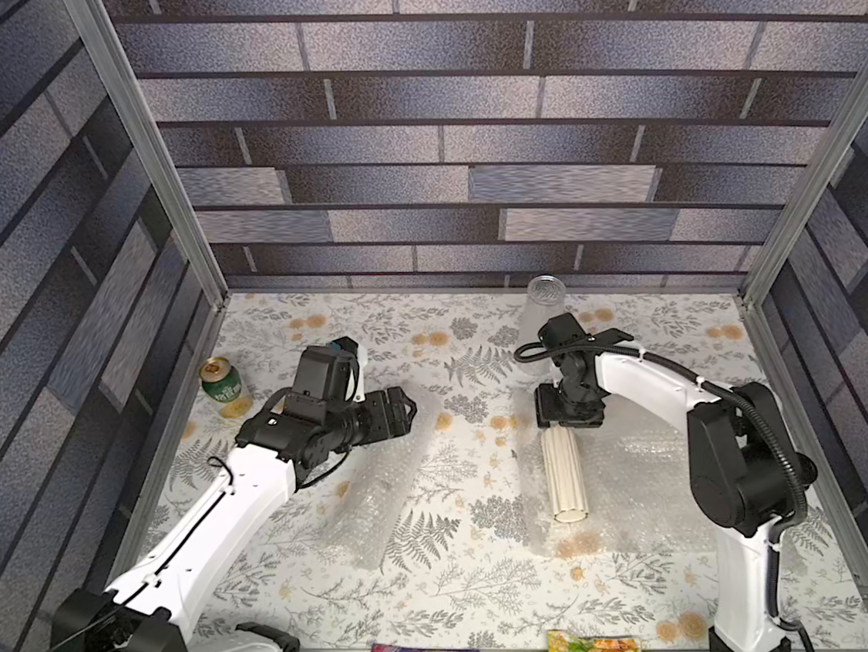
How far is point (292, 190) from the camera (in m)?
1.078
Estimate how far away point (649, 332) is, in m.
1.163
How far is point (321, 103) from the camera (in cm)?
95.0
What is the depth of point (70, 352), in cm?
79.9
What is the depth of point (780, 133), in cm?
99.3
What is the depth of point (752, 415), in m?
0.592
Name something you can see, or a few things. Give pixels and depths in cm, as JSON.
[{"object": "green drink can", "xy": [221, 380], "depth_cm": 95.5}]
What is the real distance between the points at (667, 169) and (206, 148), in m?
0.849
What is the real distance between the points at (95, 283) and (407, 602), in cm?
67.5
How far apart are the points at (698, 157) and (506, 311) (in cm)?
47.0
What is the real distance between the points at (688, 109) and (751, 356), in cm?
50.1
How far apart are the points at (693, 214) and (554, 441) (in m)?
0.563
